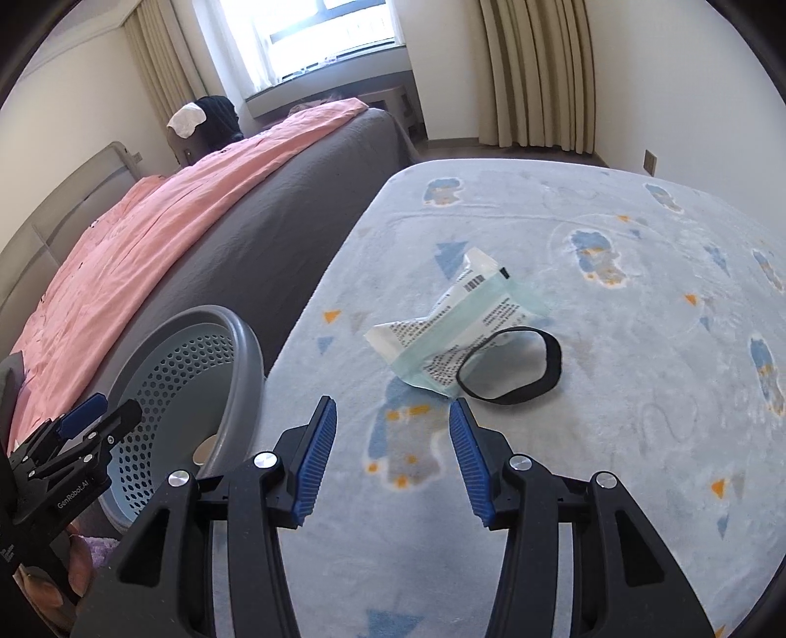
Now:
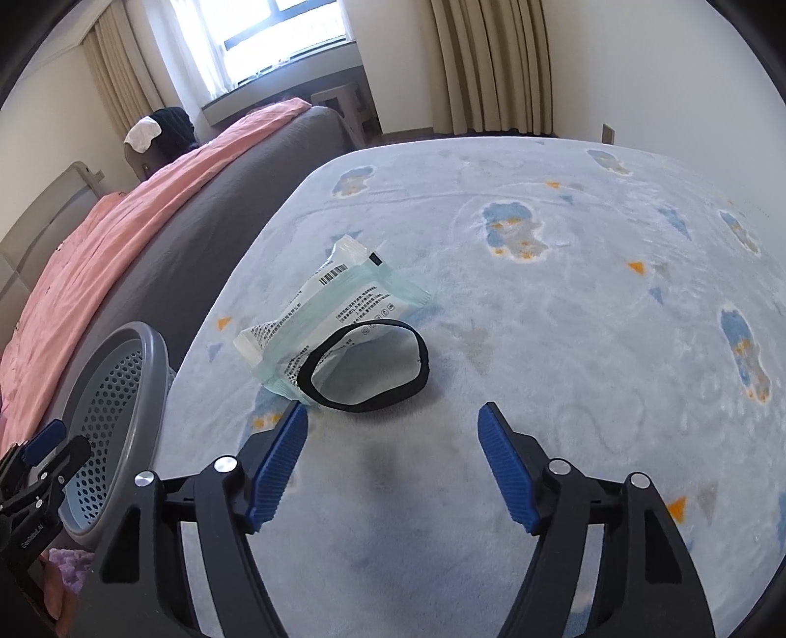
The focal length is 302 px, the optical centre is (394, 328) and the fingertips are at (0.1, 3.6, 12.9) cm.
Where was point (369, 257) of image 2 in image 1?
[499, 271]
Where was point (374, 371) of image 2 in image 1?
[505, 370]
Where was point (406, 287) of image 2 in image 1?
[531, 300]
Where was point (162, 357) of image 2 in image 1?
[254, 344]
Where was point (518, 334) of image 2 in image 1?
[613, 347]
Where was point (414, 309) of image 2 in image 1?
[537, 320]
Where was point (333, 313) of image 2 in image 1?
[479, 318]
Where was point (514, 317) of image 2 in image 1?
[609, 333]
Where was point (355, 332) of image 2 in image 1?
[500, 335]
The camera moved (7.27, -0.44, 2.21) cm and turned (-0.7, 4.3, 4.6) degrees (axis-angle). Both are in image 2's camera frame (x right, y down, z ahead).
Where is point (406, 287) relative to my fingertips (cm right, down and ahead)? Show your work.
Match in image 1: (531, 300)
Lens distortion: too large to triangulate
Estimated depth ~ 18.7 cm
Right of the camera = (x - centre x) * depth / focal length = (406 - 394) * 18.7 / 302 = 0.7 cm
Down from the camera = (y - centre y) * depth / focal length = (287 - 328) * 18.7 / 302 = -2.5 cm
From the fingertips = (right, down, depth) - fingertips = (0.7, -2.5, 18.7) - (0.1, 3.6, 12.9) = (0.6, -6.1, 5.8) cm
Between the fingers? no
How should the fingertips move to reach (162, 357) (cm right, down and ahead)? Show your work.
Match in image 1: (254, 344)
Lens distortion: too large to triangulate
Estimated depth ~ 21.6 cm
Right of the camera ~ -21.2 cm
Down from the camera ~ 2.6 cm
From the fingertips = (right, down, depth) - fingertips = (-21.2, 2.6, 21.6) - (0.1, 3.6, 12.9) = (-21.3, -1.0, 8.7) cm
Between the fingers? no
